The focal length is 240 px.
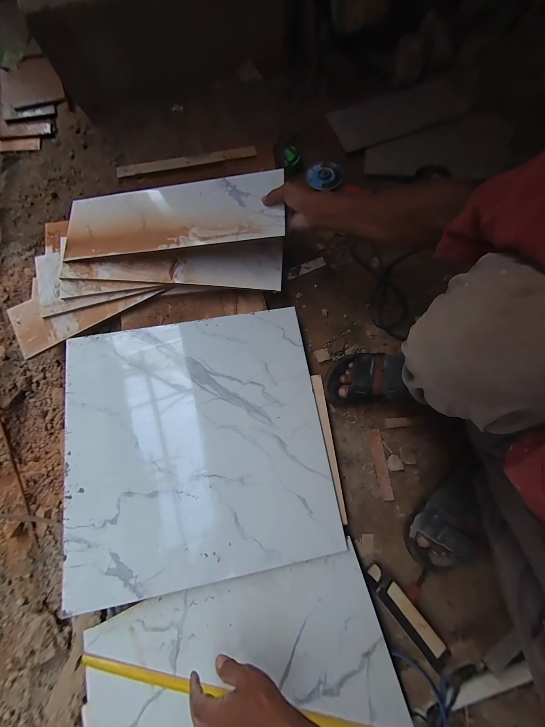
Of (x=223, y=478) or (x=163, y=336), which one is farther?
(x=163, y=336)

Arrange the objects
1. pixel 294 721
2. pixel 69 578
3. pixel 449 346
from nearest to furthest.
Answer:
pixel 449 346 → pixel 294 721 → pixel 69 578

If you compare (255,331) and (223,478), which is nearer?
(223,478)

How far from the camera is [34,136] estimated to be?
81.7 centimetres

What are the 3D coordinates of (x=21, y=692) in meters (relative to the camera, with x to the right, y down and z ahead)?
(-0.543, 0.711, 0.525)

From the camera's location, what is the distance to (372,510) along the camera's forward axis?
1.664 feet

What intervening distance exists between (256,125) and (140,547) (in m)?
1.129

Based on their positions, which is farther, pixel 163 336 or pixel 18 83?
pixel 18 83

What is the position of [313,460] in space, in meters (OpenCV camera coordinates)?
(0.082, 0.193, 0.482)

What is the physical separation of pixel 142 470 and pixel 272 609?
341 mm

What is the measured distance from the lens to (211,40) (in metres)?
0.642

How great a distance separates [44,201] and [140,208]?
1.549 ft

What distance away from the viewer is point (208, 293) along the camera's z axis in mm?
596

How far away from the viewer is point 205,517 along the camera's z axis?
449mm

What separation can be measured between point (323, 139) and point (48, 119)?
3.095 ft

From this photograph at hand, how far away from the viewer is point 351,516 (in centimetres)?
50.3

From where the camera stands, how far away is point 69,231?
56.5 cm

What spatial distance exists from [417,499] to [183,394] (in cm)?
54.4

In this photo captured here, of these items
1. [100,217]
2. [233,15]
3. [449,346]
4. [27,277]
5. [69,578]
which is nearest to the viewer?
[449,346]

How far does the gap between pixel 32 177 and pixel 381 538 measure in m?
1.419

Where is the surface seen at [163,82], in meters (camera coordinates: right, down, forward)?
(-0.302, -0.781, 0.675)

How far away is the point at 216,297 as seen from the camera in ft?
1.952

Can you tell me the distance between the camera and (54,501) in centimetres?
57.7
